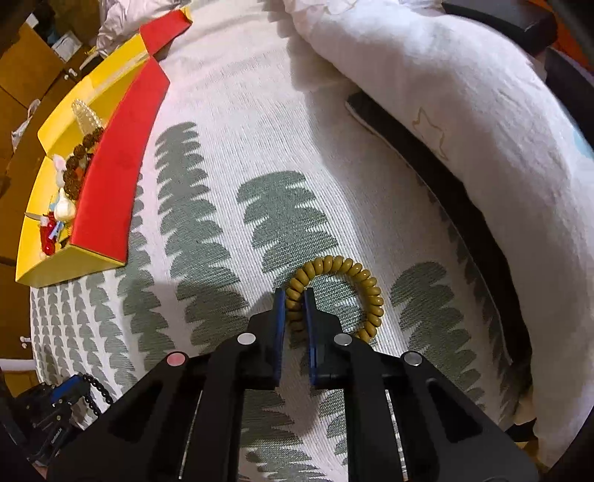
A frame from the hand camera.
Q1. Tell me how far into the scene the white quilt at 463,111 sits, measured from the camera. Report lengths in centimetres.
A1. 6.8 centimetres

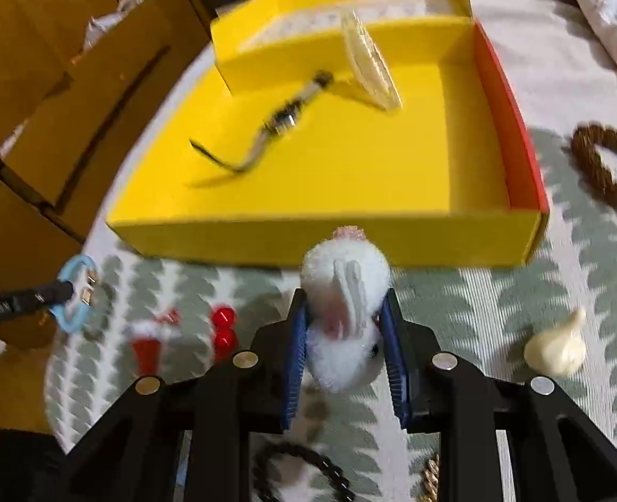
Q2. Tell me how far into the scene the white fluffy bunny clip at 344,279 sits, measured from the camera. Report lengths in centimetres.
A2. 9.7 centimetres

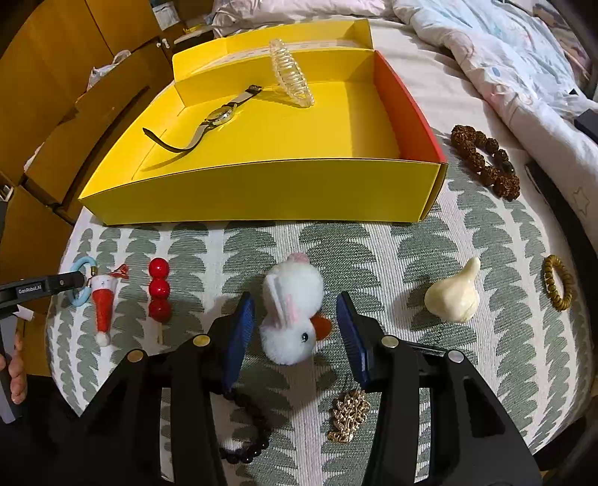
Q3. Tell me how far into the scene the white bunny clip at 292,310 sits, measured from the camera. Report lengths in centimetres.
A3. 10.0 centimetres

